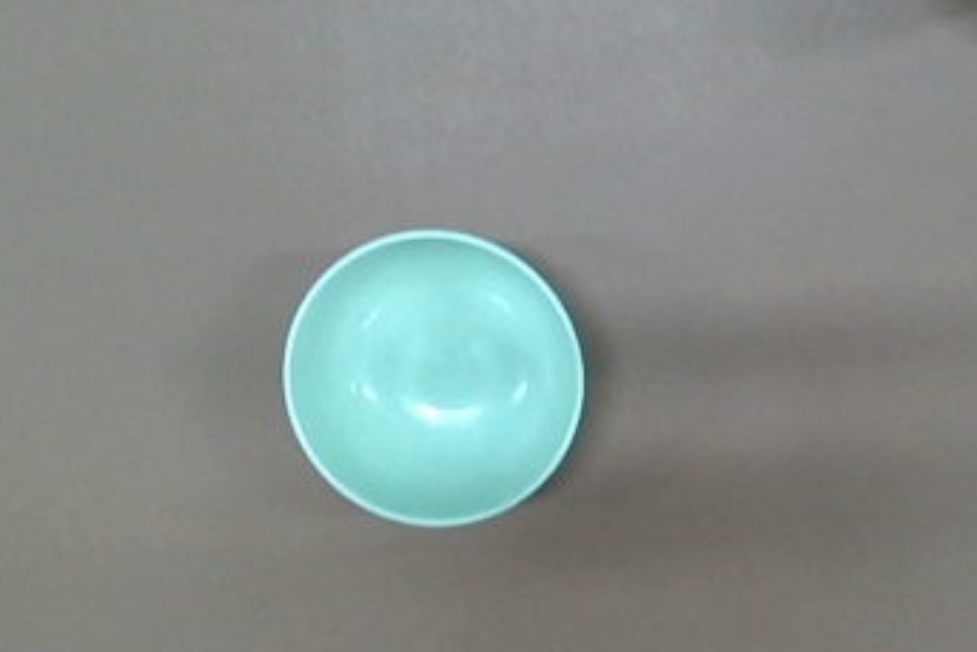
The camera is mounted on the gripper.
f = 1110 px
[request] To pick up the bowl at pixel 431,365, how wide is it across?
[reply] Roughly 13.7 centimeters
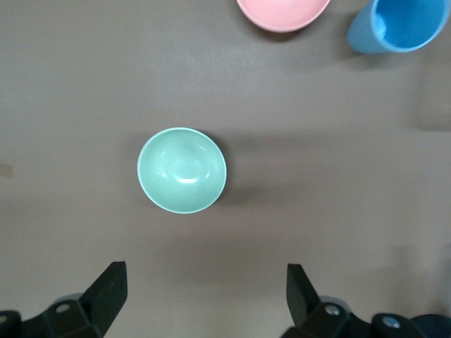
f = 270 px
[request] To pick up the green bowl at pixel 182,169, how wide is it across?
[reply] Roughly 13.7 centimeters
